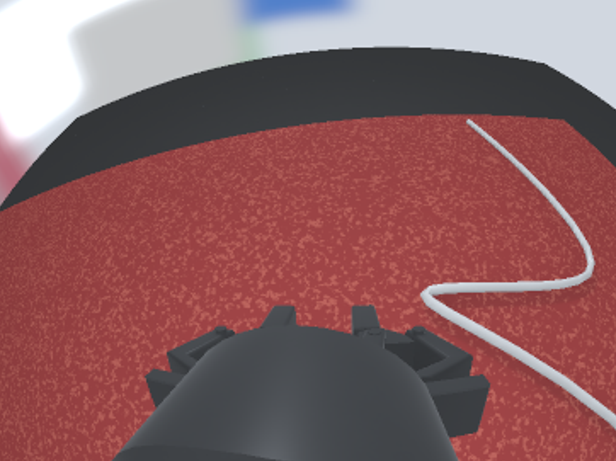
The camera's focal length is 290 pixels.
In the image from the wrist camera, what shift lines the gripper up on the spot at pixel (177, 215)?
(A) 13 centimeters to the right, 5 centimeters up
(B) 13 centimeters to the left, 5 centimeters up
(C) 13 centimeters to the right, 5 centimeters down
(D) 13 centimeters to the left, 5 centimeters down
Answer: (B)
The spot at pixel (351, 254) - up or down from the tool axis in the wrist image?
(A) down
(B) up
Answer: (B)
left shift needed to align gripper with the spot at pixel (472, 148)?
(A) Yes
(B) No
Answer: (B)
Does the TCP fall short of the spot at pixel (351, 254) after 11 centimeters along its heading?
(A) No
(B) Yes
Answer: (A)
